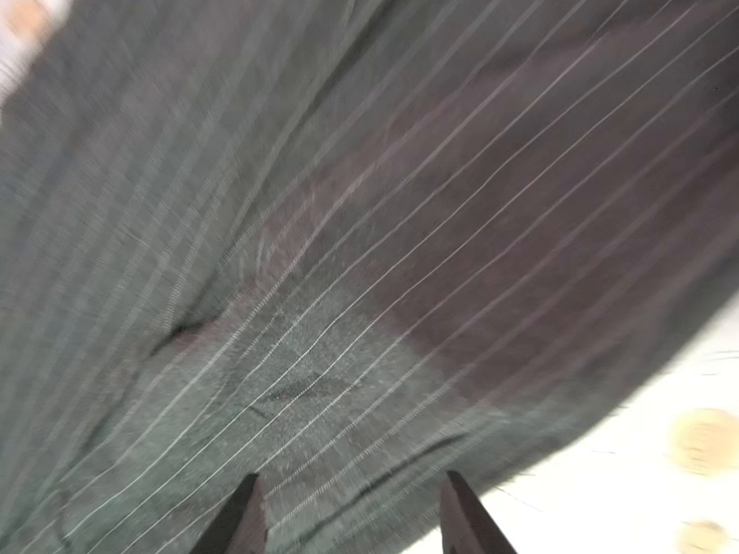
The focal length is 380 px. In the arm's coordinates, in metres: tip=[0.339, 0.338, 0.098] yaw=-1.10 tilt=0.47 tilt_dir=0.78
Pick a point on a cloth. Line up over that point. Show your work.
Cloth: pixel (361, 205)
Going straight down, the gripper lands at: (375, 395)
Error right in the image ≈ -0.006 m
Error up in the image ≈ 0.079 m
Image right, in the arm's axes = (cos(yaw), sin(yaw)) = (cos(-1.10), sin(-1.10)) = (0.454, -0.891)
Image up, in the arm's axes = (-sin(yaw), cos(yaw)) = (0.891, 0.454)
Move = error right * image right + error up * image up = -0.006 * (0.454, -0.891) + 0.079 * (0.891, 0.454) = (0.068, 0.041) m
New position = tip + move = (0.339, 0.338) + (0.068, 0.041) = (0.407, 0.379) m
Length of the move = sqrt(0.068^2 + 0.041^2) = 0.079 m
Lined up before the move (within 0.02 m)? 0.079 >= 0.02, so no
